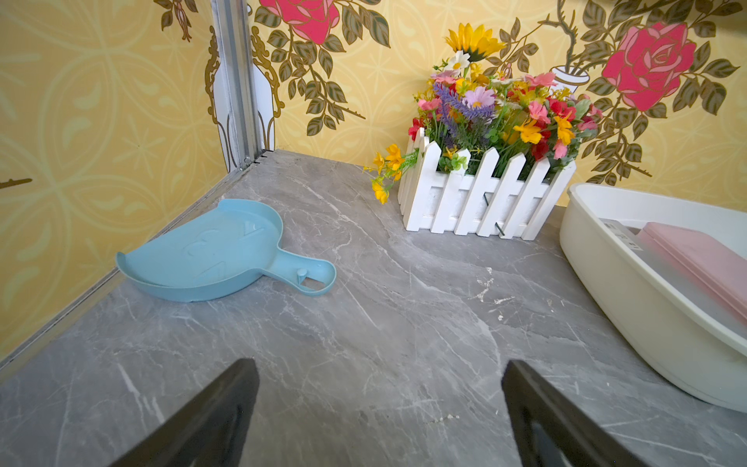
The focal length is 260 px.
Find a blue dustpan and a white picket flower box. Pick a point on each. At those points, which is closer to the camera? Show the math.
Blue dustpan: at (214, 255), depth ≈ 27.6 cm
White picket flower box: at (442, 200), depth ≈ 34.0 cm
Depths: 27.6 < 34.0
Answer: blue dustpan
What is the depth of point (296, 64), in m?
0.452
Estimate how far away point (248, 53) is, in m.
0.437
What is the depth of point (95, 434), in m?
0.157
